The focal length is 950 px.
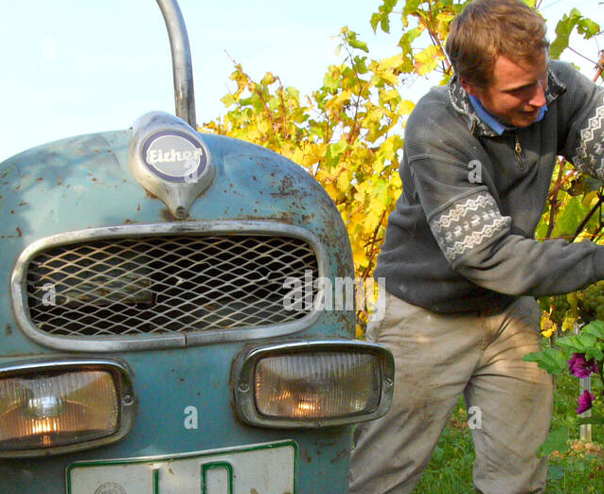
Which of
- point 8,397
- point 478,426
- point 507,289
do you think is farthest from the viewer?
point 478,426

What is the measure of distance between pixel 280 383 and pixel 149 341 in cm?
24

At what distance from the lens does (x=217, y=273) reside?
1.68 metres

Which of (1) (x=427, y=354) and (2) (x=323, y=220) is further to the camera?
(1) (x=427, y=354)

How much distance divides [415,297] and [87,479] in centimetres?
136

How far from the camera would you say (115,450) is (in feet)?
5.17

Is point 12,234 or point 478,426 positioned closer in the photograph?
point 12,234

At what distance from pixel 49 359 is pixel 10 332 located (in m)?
0.08

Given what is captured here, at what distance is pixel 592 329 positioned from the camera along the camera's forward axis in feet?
6.77

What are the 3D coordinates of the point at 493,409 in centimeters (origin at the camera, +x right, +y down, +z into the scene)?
(57, 48, 276)

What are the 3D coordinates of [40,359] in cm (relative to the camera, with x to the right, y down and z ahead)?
(-42, 18, 154)

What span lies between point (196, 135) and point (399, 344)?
1.23 metres

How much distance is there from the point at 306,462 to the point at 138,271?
47cm

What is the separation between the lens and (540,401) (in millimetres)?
2741

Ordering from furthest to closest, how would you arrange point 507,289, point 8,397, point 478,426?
point 478,426 > point 507,289 > point 8,397

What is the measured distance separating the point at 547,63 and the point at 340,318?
1.15 metres

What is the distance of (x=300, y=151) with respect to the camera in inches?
260

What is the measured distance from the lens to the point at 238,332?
165 centimetres

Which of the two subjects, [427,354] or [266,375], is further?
[427,354]

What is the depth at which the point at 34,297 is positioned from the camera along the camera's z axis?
158 centimetres

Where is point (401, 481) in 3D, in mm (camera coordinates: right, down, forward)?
(281, 659, 2616)

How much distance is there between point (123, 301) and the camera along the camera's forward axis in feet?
5.30

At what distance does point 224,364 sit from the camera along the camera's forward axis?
5.37 feet
